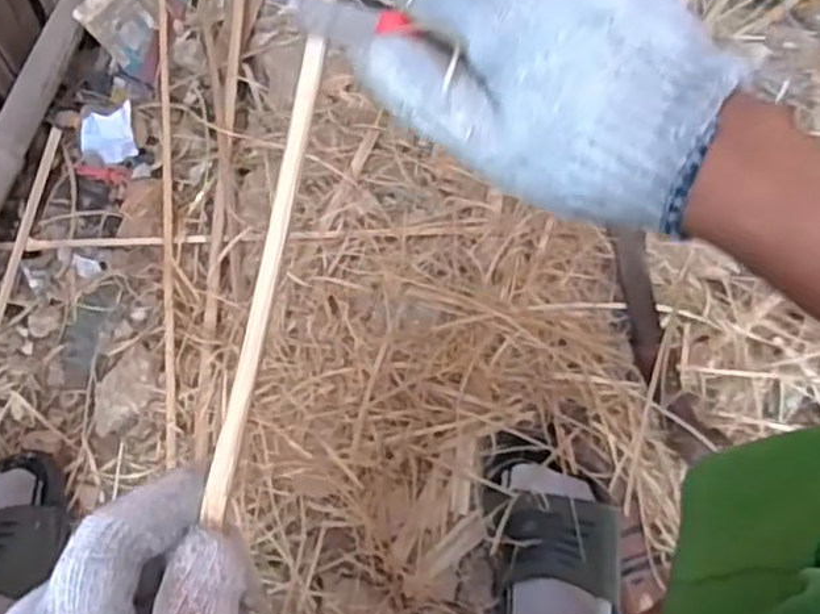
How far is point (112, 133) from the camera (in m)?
0.93
